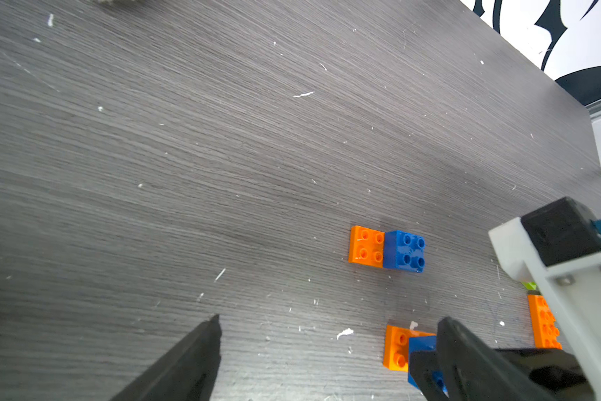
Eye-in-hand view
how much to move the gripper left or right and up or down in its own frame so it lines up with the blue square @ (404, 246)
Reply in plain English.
The sideways and vertical offset from the gripper's axis to the blue square @ (404, 246) is 7.4 centimetres to the right and 4.0 centimetres down.
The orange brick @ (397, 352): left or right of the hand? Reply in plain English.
In this image, the orange brick @ (397, 352) sits on the gripper's right.
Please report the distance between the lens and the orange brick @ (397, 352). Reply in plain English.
From where the picture was taken, the orange brick @ (397, 352) is about 20.9 centimetres away.
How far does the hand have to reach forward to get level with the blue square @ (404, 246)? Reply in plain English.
Along where the gripper points, the separation between its tips and the blue square @ (404, 246) is 11.1 centimetres.
